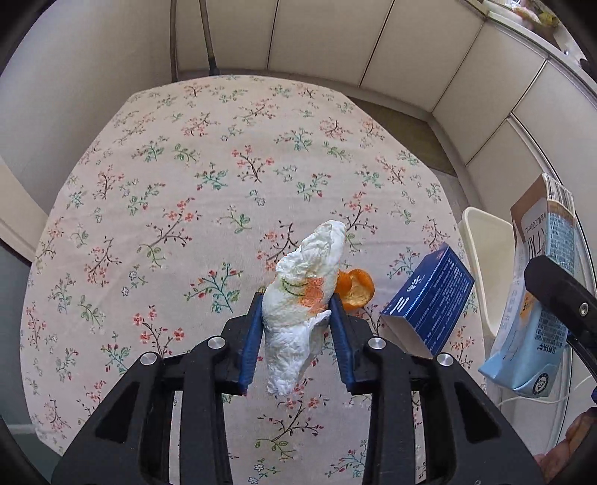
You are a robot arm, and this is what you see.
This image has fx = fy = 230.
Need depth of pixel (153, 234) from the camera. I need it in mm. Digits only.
207
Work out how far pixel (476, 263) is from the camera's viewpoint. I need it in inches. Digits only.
10.5
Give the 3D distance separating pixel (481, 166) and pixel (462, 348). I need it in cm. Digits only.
77.6
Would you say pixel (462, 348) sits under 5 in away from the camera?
Nope.
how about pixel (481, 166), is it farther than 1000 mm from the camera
Nope.
